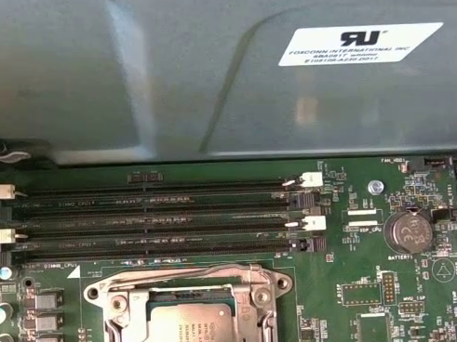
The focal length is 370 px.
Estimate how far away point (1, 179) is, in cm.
18.5
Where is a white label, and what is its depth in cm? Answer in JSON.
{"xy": [360, 43], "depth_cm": 8.1}
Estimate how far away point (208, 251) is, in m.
0.182
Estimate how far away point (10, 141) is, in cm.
15.6
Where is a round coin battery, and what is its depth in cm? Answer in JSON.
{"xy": [407, 230], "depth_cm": 18.2}
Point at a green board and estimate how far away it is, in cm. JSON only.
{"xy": [344, 266], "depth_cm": 18.6}
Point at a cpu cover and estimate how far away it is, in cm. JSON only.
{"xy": [246, 326], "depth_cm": 17.5}
